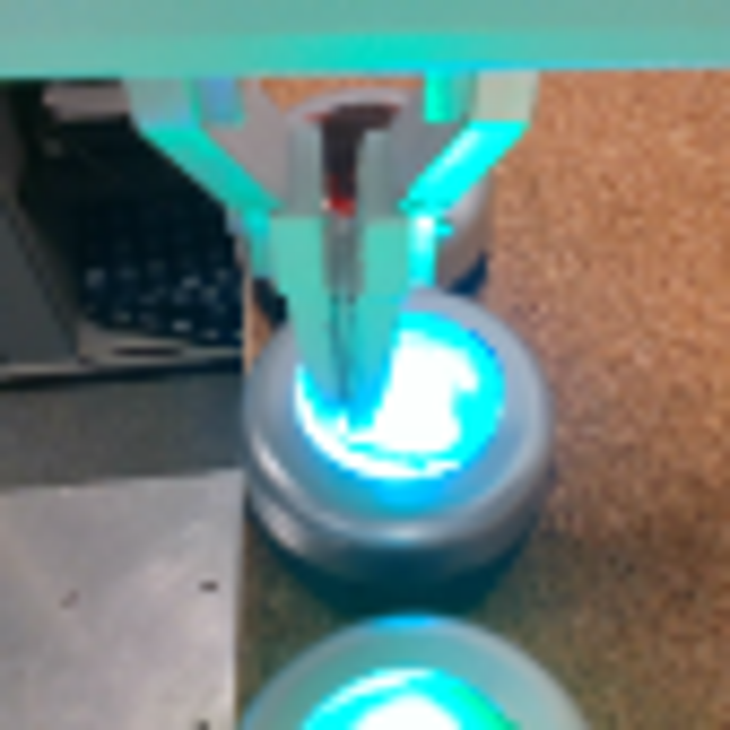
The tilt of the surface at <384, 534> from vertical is 41°.
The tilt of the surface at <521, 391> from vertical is 69°.
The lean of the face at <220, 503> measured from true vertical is 85°.
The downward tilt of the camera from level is 53°.
